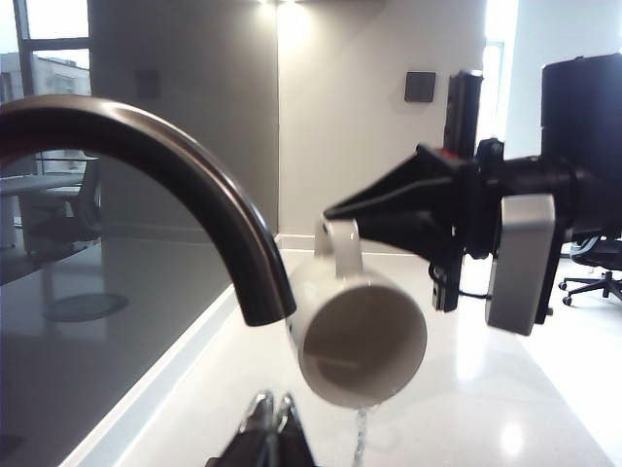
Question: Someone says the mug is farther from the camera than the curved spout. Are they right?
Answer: Yes

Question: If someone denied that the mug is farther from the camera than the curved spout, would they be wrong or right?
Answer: Wrong

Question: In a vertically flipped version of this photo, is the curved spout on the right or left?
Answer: Left

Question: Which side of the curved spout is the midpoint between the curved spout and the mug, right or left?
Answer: Right

